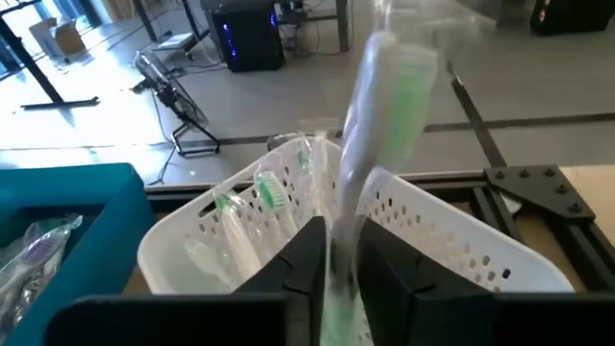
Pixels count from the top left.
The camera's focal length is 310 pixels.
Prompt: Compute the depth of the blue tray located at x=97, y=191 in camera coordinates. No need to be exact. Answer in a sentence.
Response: The depth is 0.31 metres.

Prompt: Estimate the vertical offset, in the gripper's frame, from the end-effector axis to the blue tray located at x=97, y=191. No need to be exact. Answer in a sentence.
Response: Move 0.07 metres down.

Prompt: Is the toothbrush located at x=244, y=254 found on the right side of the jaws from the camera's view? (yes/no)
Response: No.

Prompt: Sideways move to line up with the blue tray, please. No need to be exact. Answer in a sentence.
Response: That's 0.23 metres left.

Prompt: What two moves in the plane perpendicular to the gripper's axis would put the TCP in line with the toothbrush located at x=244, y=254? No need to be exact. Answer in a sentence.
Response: Move 0.05 metres left and 0.05 metres down.

